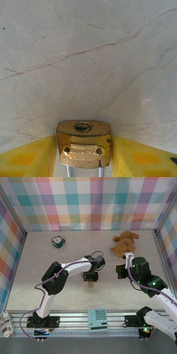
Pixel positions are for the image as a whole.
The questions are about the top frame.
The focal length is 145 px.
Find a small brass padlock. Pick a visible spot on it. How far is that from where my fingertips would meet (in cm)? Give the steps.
Where the fingertips would meet: pixel (82, 143), depth ≈ 9.3 cm
Small brass padlock: pixel (83, 143), depth ≈ 7.7 cm
Forward = object depth − fingertip depth = 7.7 − 9.3 = -1.6 cm
Right of the fingertips ≈ 0.0 cm
Down from the fingertips ≈ -0.6 cm
Straight-line distance = √(forward² + right² + down²) = √((-1.6)² + 0.0² + (-0.6)²) = 1.7 cm
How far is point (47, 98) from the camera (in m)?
0.08
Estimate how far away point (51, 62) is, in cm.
7.2
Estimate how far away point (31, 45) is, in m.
0.07
